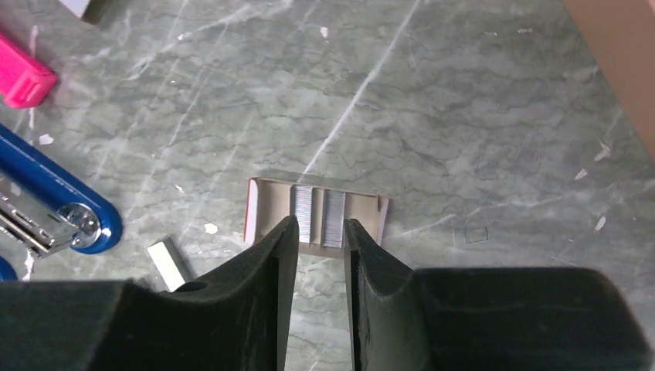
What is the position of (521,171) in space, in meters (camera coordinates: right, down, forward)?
(0.105, -0.007, 0.186)

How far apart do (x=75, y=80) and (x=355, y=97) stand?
0.531 feet

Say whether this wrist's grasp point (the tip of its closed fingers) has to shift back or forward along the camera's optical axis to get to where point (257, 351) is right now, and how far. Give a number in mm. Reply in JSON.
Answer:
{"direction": "back", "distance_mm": 69}

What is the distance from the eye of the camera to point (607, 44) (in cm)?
15.9

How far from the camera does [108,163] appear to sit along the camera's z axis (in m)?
0.200

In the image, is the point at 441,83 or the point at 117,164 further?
the point at 117,164

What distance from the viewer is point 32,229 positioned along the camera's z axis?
179 mm

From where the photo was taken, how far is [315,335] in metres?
0.215

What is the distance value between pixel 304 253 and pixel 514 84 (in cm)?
15.1

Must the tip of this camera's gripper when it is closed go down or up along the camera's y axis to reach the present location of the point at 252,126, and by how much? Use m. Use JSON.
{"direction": "up", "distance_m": 0.051}

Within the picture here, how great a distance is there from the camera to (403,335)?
0.046 meters

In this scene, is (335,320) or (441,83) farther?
(335,320)

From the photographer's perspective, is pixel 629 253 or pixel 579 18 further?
pixel 629 253

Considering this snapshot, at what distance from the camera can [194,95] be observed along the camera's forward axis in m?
0.189

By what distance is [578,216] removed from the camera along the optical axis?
0.189 meters

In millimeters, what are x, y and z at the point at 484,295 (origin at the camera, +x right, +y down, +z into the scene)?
(15, 11, 33)

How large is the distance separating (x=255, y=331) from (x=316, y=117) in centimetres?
13.1

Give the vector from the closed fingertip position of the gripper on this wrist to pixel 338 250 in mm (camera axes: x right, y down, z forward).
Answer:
(9, 21, 52)

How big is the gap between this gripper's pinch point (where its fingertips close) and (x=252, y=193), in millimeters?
56

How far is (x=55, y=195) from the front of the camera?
0.649 ft

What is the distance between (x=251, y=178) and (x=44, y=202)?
12.1 cm

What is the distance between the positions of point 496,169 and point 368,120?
76mm

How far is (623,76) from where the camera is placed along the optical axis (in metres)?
0.162

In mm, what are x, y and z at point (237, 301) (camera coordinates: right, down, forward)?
(-19, 23, 65)

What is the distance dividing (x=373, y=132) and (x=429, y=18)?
0.213 feet
